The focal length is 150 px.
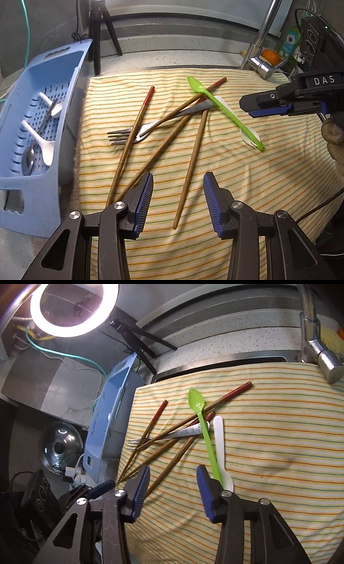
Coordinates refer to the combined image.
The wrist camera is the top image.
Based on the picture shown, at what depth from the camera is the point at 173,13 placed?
357 mm

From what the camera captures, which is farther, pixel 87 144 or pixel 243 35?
pixel 243 35

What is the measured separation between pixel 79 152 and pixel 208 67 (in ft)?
1.198

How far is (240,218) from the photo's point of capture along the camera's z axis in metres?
0.063

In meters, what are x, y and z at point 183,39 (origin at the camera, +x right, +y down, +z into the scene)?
(0.031, -0.300, 0.390)

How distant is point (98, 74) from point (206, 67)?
0.916ft

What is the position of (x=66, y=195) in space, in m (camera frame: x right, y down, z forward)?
(-0.149, 0.078, 0.169)

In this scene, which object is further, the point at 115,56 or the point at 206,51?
the point at 206,51

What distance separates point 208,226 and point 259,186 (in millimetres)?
92

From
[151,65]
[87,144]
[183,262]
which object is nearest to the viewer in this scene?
[183,262]

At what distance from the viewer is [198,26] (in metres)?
0.368

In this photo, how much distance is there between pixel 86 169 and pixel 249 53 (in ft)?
1.444

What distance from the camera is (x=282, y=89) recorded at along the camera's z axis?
0.110 m

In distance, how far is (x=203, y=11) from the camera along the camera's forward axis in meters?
0.367

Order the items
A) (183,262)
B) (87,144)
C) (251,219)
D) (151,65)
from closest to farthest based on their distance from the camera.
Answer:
(251,219)
(183,262)
(87,144)
(151,65)

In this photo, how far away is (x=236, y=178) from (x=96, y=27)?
392 millimetres

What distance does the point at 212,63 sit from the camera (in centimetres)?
40.0

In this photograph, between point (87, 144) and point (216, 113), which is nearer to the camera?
point (87, 144)

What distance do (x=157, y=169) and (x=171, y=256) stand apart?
0.105 meters

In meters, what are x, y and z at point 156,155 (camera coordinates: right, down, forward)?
(-0.019, 0.019, 0.191)

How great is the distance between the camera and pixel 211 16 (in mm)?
386

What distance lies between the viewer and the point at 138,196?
0.090 meters

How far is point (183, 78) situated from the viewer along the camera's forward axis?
0.281 meters
